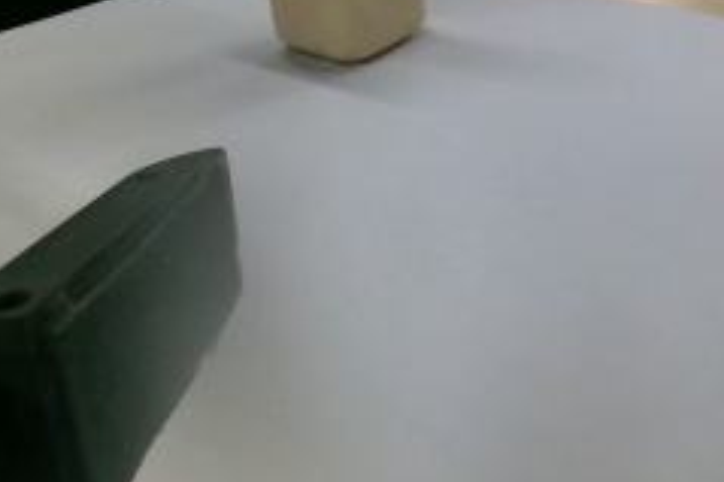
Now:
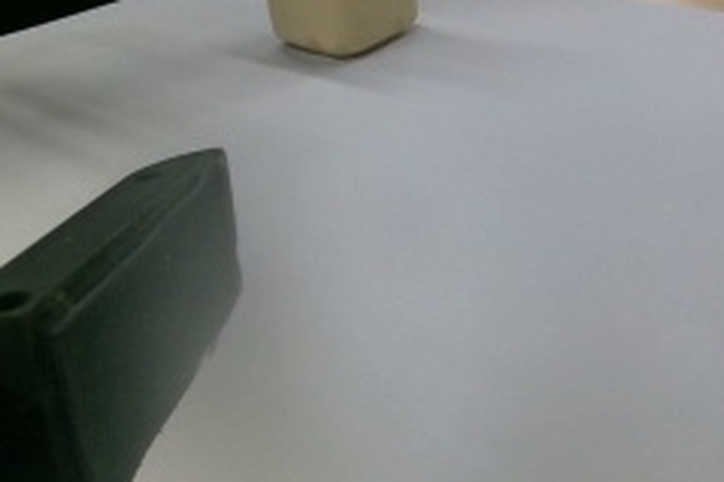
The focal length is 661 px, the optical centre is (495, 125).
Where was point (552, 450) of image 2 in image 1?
out of view
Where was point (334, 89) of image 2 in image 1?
[340, 98]
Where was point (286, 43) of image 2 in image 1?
[290, 48]
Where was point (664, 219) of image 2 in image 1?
[688, 250]
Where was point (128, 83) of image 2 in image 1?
[127, 87]
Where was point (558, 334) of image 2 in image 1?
[581, 379]
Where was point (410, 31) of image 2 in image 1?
[418, 35]
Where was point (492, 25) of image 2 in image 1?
[502, 30]
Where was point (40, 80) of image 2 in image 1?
[36, 83]
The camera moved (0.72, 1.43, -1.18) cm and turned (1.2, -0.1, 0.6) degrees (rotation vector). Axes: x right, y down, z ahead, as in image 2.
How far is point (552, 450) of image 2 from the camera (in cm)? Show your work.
In image 1: out of view, so can't triangulate
Depth by eye ≈ 17.5 cm
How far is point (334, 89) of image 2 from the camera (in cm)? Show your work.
In image 1: (340, 98)
Lens distortion: small
Without the rotation = (340, 98) rotated by (-1.2, 0.1, -0.6) degrees = (341, 113)
Shift in y = 113 - 89 = 24 px
Pixels from centre = 113 - 125 = -12 px
Depth = (focal length × move down - pixels from centre × move ahead) / shift = (661 × 1.43 - (-12) × (-1.18)) / 24 = (945.23 - 14.16) / 24 = 931.07 / 24 = 38.8 cm
